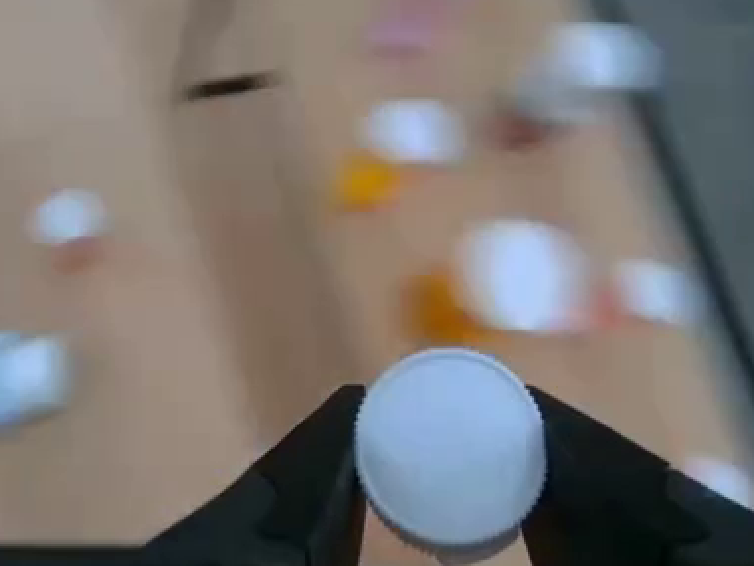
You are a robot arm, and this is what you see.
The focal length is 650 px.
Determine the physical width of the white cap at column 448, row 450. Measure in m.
Roughly 0.025m.
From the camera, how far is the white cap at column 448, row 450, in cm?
8.8cm or so.
